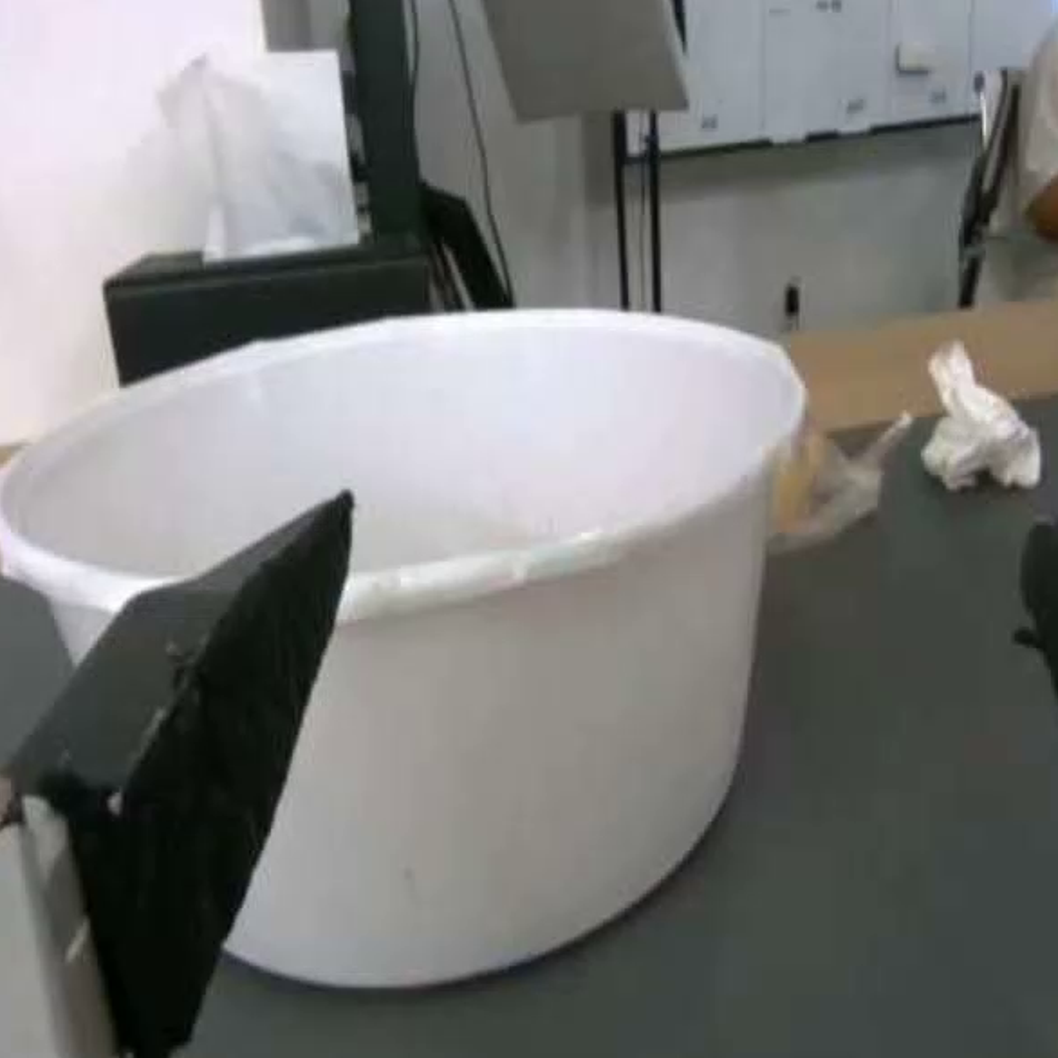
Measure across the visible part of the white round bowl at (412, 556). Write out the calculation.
True size ≈ 21.6 cm
Edges: (370, 323), (487, 971)
Apparent size = √((487 − 370)² + (971 − 323)²) = 658 px
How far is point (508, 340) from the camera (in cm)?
36.0
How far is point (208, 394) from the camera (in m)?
0.32
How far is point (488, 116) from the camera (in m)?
2.75
